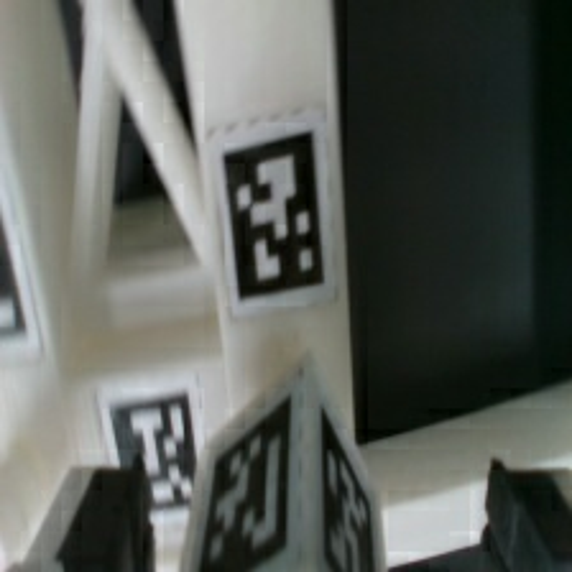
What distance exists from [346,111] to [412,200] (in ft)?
0.131

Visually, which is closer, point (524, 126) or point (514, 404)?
point (524, 126)

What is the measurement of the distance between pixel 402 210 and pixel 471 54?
47 millimetres

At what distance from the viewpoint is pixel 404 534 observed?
7.80 inches

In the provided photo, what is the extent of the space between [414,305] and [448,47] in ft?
0.227

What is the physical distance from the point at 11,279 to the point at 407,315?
16.5cm

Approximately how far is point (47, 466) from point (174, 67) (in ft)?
0.363

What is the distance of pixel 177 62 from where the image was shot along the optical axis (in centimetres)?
17.8

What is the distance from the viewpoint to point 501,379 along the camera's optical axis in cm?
20.9

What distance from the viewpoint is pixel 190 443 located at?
102mm

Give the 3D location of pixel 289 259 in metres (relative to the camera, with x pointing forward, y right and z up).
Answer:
(0.092, 0.000, 0.003)

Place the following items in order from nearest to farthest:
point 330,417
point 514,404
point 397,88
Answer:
1. point 330,417
2. point 397,88
3. point 514,404

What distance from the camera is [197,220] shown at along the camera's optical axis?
99 mm

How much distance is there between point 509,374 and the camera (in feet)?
0.684

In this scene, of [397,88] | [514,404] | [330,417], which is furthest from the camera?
[514,404]

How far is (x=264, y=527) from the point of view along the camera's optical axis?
69 millimetres

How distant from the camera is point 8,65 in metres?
0.088

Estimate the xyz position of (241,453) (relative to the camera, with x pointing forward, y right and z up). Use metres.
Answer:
(0.083, -0.010, -0.020)

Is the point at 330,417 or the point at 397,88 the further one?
the point at 397,88

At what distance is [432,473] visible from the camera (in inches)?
7.84

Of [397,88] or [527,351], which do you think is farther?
[527,351]

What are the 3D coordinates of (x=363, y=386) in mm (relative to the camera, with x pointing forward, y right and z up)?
(212, 39, -31)

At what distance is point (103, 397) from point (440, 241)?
15.4 centimetres
